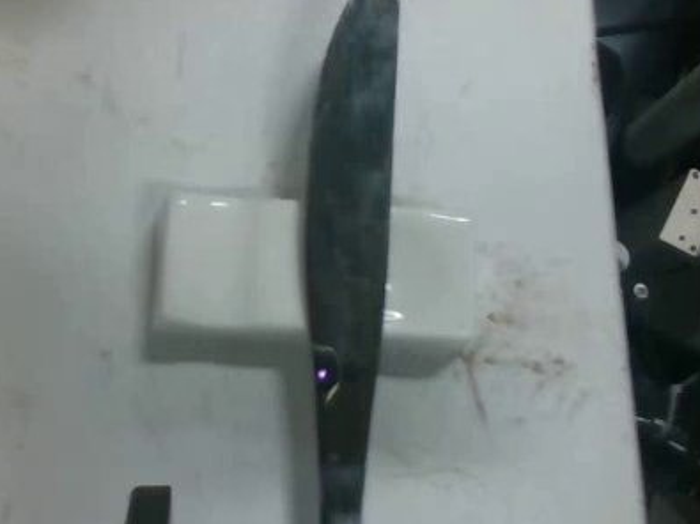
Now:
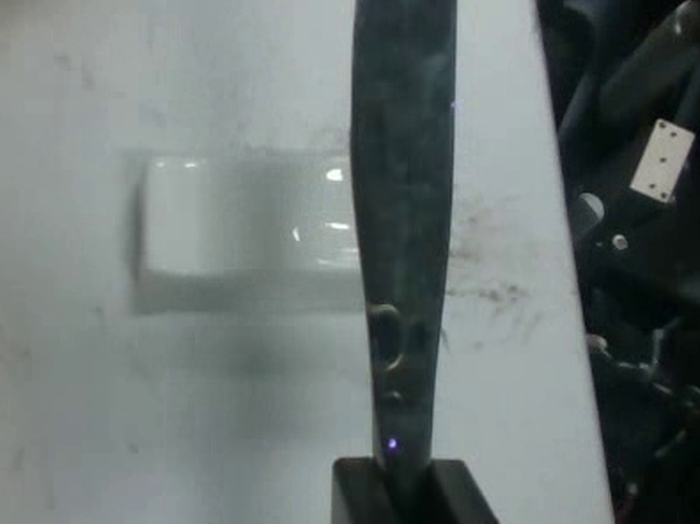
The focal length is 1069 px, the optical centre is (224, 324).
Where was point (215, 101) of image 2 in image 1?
[246, 135]
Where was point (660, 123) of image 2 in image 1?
[693, 172]
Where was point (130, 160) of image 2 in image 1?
[150, 193]
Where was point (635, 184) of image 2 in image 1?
[664, 235]
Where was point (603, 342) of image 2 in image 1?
hidden
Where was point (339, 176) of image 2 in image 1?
hidden
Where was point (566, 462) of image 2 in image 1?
out of view
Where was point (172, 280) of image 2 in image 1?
[190, 330]
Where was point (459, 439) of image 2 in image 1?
[492, 522]
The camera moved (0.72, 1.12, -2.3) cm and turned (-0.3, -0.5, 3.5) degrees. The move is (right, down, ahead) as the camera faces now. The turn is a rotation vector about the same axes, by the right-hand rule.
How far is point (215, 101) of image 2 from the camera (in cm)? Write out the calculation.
Match in image 1: (246, 135)
Lens distortion: small
With the camera's turn undone = (246, 135) rotated by (0.3, 0.5, -3.5) degrees = (244, 128)
Disparity in x = 244 − 215 = 29 px
Pixels from centre = 244 − 224 = 20 px
Depth = (focal length × move right − pixels from centre × move ahead) ÷ disparity = (1069 × 0.72 − 20 × (-2.3)) ÷ 29 = (769.68 − (-46)) ÷ 29 = 815.68 ÷ 29 = 28.1 cm
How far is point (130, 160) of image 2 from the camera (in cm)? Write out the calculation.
Match in image 1: (150, 193)
Lens distortion: small
With the camera's turn undone = (150, 193) rotated by (0.3, 0.5, -3.5) degrees = (151, 192)
Disparity in y = 192 − 160 = 32 px
Pixels from centre = 192 − 324 = -132 px
Depth = (focal length × move down − pixels from centre × move ahead) ÷ disparity = (1069 × 1.12 − (-132) × (-2.3)) ÷ 32 = (1197.28 − 303.6) ÷ 32 = 893.68 ÷ 32 = 27.9 cm
